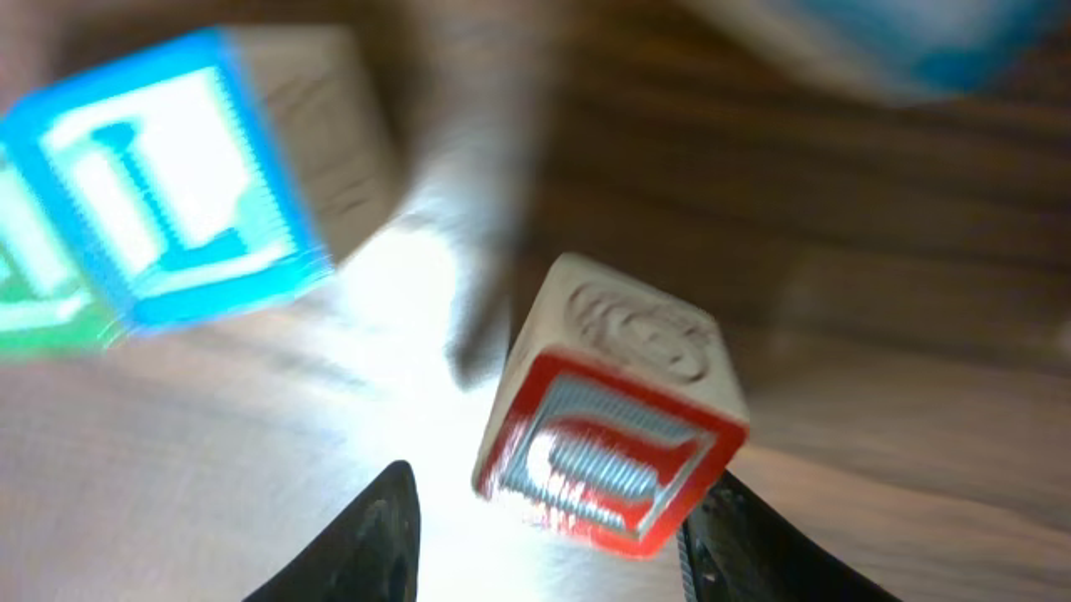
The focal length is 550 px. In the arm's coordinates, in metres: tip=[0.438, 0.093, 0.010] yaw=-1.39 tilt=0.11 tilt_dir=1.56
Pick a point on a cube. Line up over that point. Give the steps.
Cube: pixel (614, 435)
Where the gripper would land: (540, 431)
Offset right in the image ≈ 0.013 m
Offset up in the image ≈ 0.024 m
Image right, in the arm's axes = (cos(yaw), sin(yaw)) = (cos(-1.39), sin(-1.39)) = (0.180, -0.984)
Image up, in the arm's axes = (-sin(yaw), cos(yaw)) = (0.984, 0.180)
Move = offset right · image right + offset up · image up = 0.013 · (0.180, -0.984) + 0.024 · (0.984, 0.180) = (0.026, -0.008) m
Target = tip + move = (0.438, 0.093) + (0.026, -0.008) = (0.464, 0.085) m
Length of the move = √(0.026² + (-0.008)²) = 0.027 m
Lined up to begin with (within 0.02 m)? 0.027 ≥ 0.02, so no
